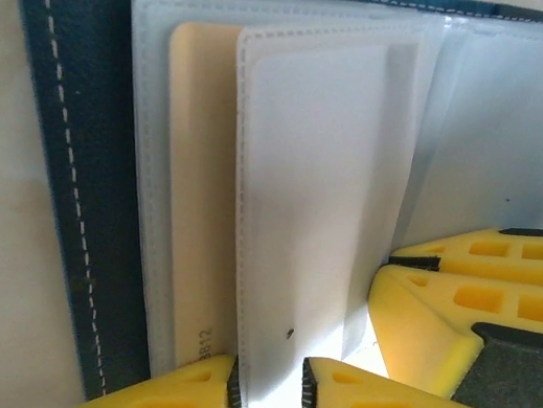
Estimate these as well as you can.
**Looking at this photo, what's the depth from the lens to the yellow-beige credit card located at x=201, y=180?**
The yellow-beige credit card located at x=201, y=180 sits about 6.9 cm away.

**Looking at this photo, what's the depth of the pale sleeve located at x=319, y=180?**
The pale sleeve located at x=319, y=180 sits about 8.1 cm away.

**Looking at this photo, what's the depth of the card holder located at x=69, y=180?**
The card holder located at x=69, y=180 sits about 6.5 cm away.

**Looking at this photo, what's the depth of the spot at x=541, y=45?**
The spot at x=541, y=45 sits about 10.8 cm away.

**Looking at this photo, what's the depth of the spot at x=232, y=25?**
The spot at x=232, y=25 sits about 6.3 cm away.

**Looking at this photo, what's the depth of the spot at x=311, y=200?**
The spot at x=311, y=200 sits about 8.2 cm away.

